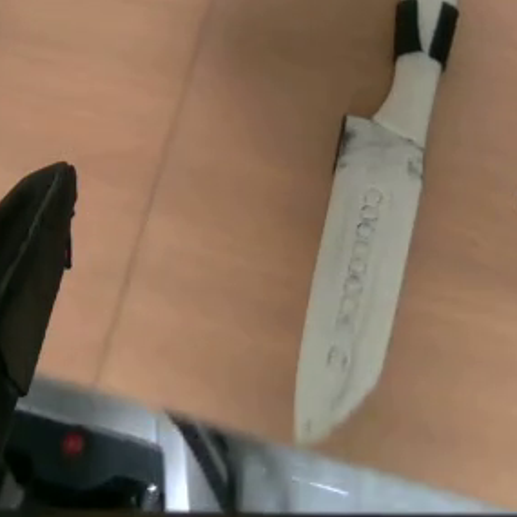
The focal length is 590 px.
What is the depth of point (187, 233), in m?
0.32
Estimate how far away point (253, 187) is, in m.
0.33
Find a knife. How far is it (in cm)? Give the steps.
Position in the image: (374, 202)
Endpoints: (334, 175), (419, 194)
Apparent size = sqrt((419 - 334)^2 + (194 - 175)^2) = 87 px
True size: about 4.5 cm
Distance = focal length * true size / apparent size = 590 * 4.5 / 87 = 30.5 cm
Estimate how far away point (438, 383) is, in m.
0.30
